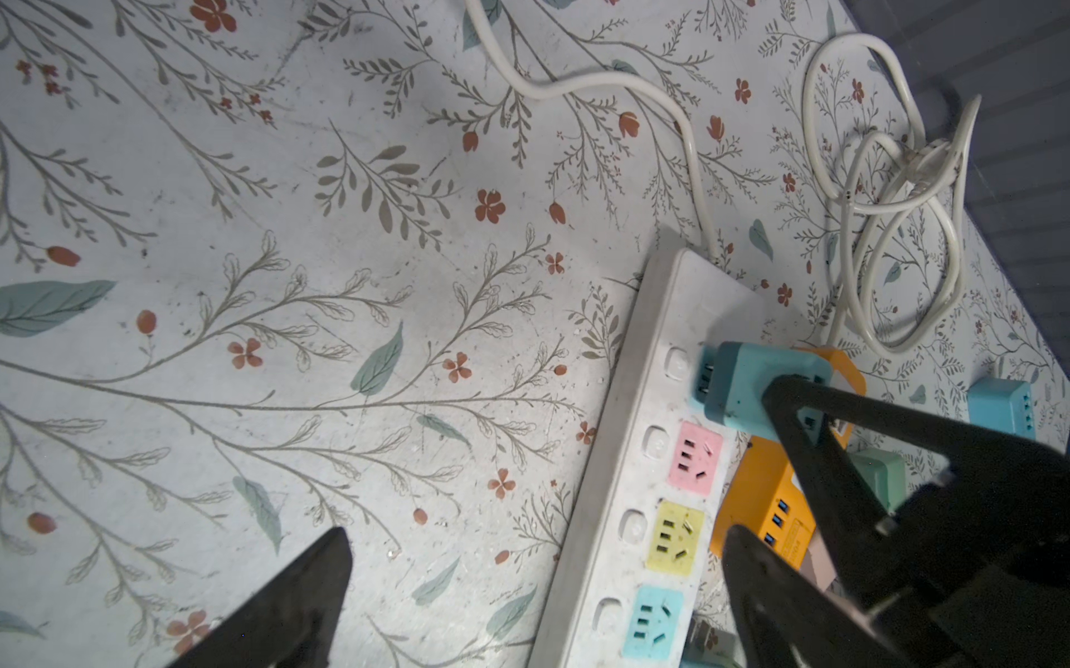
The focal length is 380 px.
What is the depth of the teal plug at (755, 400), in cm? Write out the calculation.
True span ≈ 4.1 cm
Edges: (747, 432), (771, 346)
Span in pixels = √((771 - 747)² + (432 - 346)²) = 89 px
Depth = focal length × true span / span in pixels = 380 × 4.1 / 89 = 17.5 cm
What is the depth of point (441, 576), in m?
0.186
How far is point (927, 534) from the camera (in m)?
0.110
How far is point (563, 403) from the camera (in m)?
0.213
